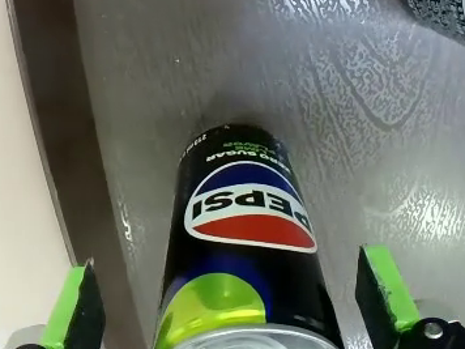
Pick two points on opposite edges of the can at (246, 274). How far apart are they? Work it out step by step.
Physical span: about 4.5 cm
Opposite edges: (165, 274), (321, 274)
Span in pixels = 321 - 165 = 156 px
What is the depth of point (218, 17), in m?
0.190
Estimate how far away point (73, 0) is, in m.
0.185
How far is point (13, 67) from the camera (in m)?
0.196
